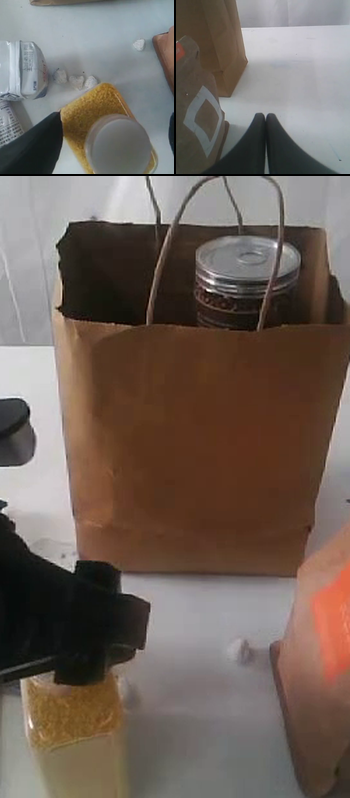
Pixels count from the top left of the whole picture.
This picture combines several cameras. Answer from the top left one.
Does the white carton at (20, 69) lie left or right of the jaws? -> To bring the tool in line with the white carton at (20, 69), nudge it left.
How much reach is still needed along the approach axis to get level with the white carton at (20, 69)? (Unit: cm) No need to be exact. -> The along-axis distance from the fingertips to the white carton at (20, 69) works out to 4 centimetres.
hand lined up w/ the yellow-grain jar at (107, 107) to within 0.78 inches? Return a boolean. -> true
